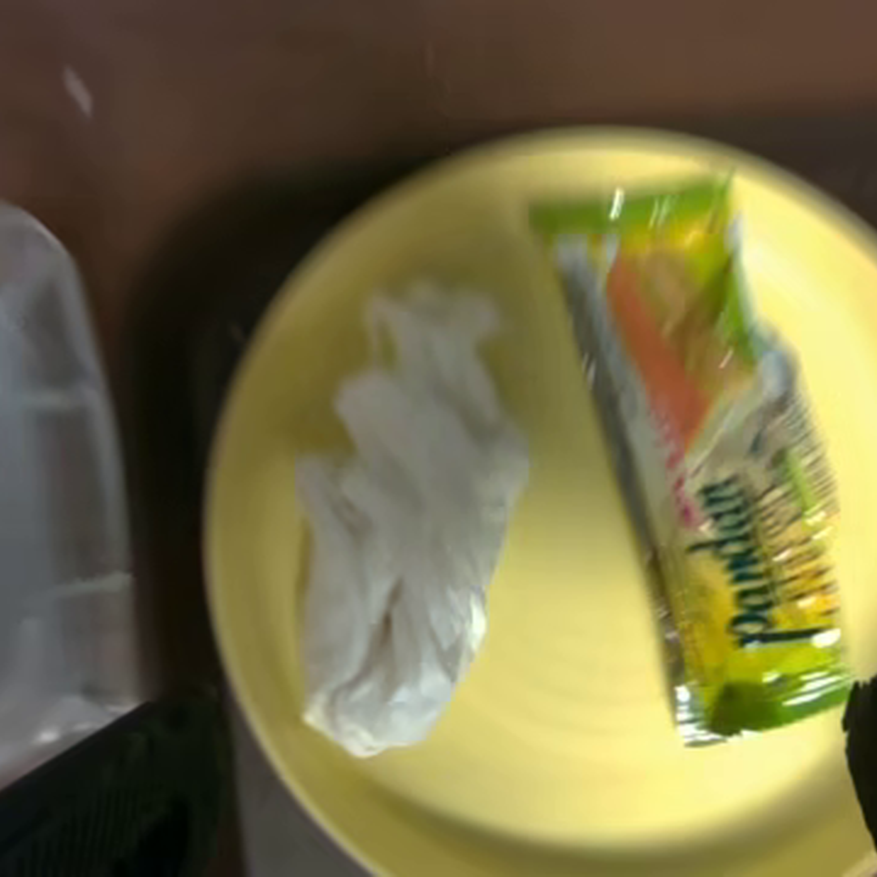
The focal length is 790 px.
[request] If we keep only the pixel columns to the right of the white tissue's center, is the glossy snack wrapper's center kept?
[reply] yes
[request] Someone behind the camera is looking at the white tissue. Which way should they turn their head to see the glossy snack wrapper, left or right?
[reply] right
